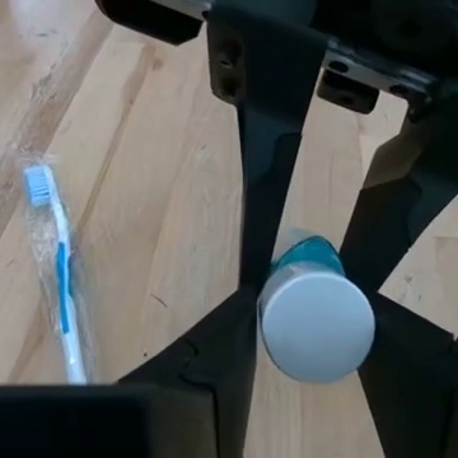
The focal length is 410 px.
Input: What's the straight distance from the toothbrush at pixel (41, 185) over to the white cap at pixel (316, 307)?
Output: roughly 0.241 m
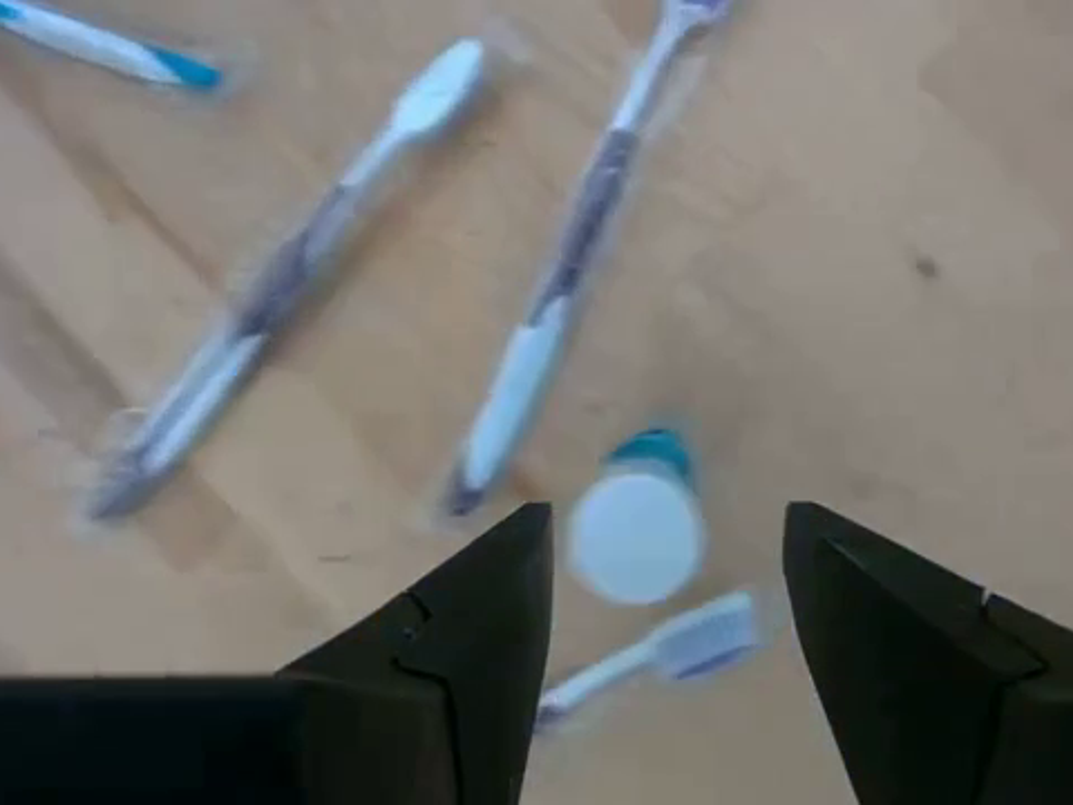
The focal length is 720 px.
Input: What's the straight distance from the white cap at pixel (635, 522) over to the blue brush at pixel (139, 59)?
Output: roughly 0.214 m
